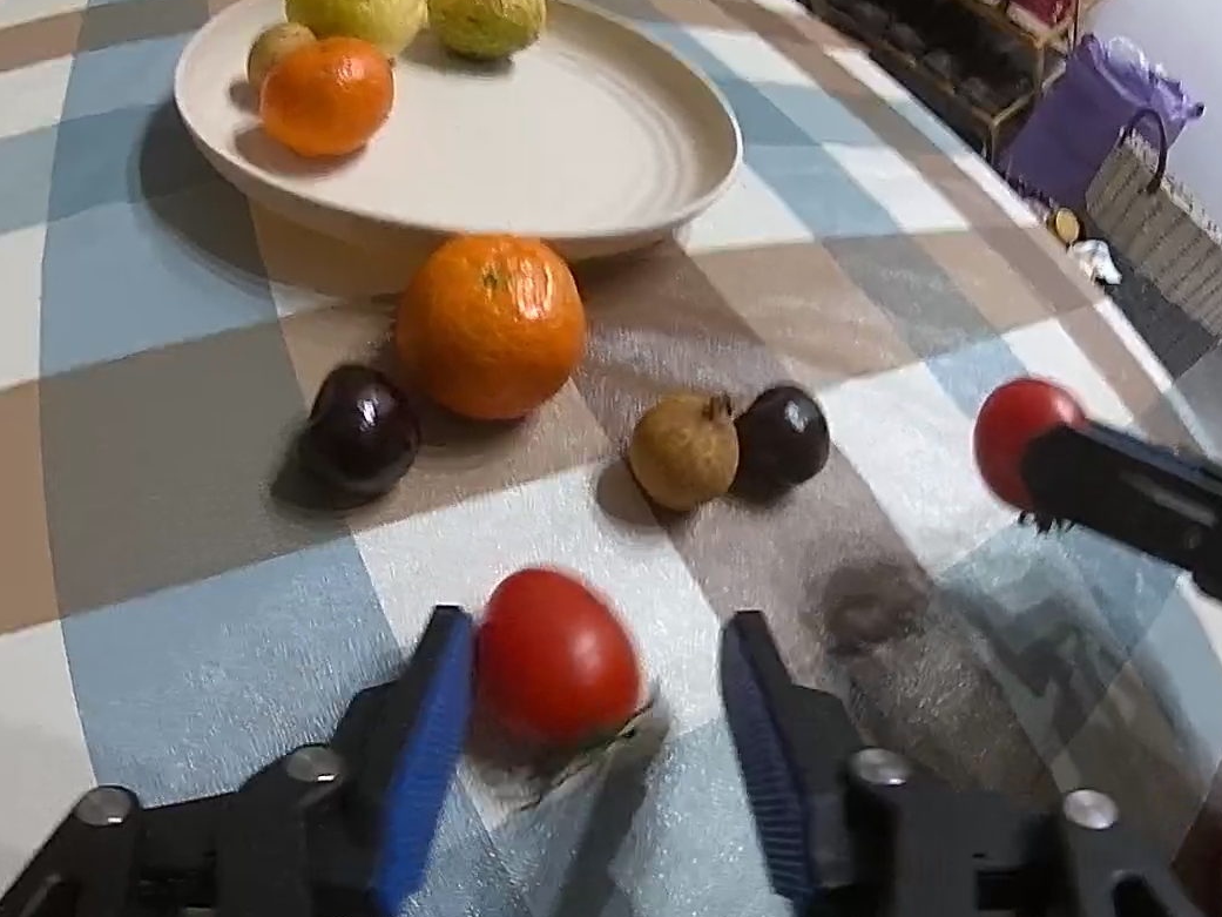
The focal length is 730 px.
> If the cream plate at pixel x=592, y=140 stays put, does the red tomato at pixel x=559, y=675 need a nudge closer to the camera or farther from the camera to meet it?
farther
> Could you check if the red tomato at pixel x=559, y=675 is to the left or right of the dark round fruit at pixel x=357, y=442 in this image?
right
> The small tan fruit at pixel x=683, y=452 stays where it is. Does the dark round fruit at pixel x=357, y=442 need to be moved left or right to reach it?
right
